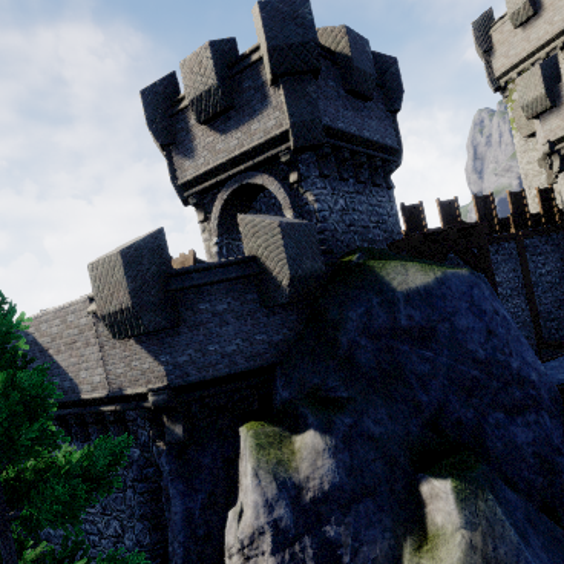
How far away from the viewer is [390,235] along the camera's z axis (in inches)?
652

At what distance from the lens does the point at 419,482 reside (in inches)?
352

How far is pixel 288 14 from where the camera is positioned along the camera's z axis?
13146mm

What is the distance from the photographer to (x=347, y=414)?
9.79 m

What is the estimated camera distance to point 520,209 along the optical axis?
73.5 feet

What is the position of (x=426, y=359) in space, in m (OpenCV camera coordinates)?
(3.37, 1.80, 10.93)

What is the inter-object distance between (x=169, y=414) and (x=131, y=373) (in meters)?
1.45

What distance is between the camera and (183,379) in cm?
1120

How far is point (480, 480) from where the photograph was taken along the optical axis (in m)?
8.41

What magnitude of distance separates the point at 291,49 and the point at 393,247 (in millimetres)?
6500

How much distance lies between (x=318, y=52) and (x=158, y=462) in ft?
36.9

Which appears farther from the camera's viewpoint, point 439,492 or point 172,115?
point 172,115

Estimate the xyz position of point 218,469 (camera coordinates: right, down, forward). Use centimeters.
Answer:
(-142, 431, 1107)

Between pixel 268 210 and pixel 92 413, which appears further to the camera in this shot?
pixel 268 210

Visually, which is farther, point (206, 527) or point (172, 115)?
point (172, 115)

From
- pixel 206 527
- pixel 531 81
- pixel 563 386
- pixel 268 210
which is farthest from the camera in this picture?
pixel 531 81

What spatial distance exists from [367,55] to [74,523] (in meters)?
14.6

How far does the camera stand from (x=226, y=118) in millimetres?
15026

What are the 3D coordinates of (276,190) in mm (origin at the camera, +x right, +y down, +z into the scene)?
(-83, -2550, 14307)

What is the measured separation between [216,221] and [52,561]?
11089mm

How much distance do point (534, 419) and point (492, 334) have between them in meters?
2.18

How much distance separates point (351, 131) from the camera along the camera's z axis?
49.0 feet

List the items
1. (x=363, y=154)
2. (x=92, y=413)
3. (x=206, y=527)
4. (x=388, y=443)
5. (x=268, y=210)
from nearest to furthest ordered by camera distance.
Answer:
1. (x=388, y=443)
2. (x=206, y=527)
3. (x=92, y=413)
4. (x=363, y=154)
5. (x=268, y=210)
